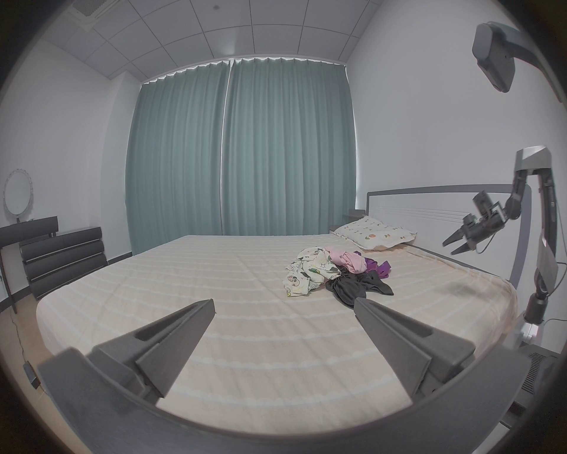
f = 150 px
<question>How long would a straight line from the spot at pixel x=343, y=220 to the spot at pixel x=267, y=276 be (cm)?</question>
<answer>160.9</answer>
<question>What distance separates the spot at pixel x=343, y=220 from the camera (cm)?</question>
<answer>195.9</answer>
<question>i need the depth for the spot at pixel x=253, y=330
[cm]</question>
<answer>33.9</answer>
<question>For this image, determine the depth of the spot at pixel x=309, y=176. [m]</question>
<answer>1.804</answer>
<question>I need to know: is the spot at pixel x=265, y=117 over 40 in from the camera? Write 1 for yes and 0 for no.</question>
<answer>1</answer>
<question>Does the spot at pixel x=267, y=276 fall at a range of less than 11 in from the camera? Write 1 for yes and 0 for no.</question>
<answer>0</answer>
